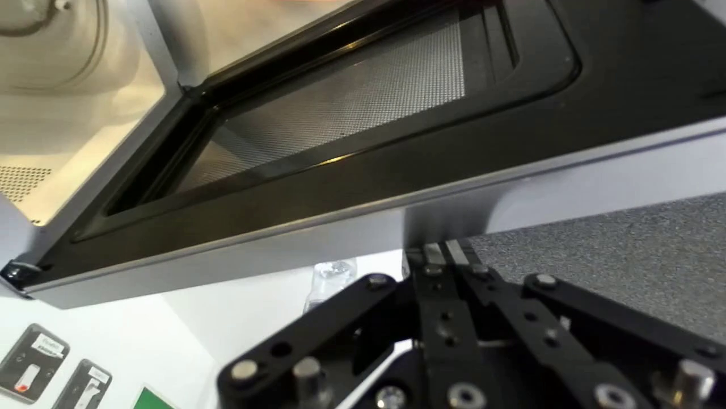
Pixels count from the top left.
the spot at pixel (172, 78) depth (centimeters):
40.6
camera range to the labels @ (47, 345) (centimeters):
65.1
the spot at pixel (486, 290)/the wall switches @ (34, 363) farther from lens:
wall switches @ (34, 363)
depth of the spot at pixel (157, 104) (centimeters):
39.4
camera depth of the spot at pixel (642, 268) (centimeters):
164.6
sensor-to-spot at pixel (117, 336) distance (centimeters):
81.7
